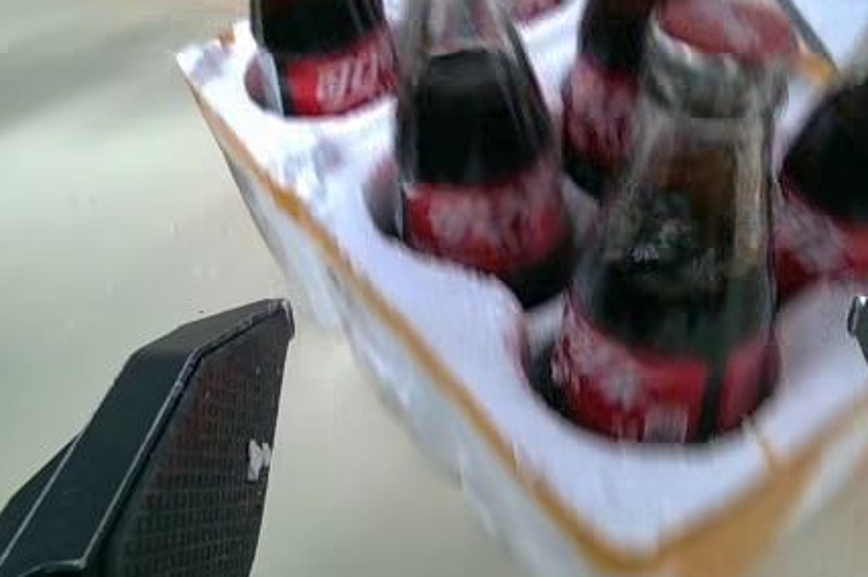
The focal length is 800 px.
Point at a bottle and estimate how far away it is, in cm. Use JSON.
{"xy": [663, 350], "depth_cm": 17.0}
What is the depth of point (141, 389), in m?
0.073
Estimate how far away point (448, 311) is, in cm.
20.4
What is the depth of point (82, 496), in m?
0.061
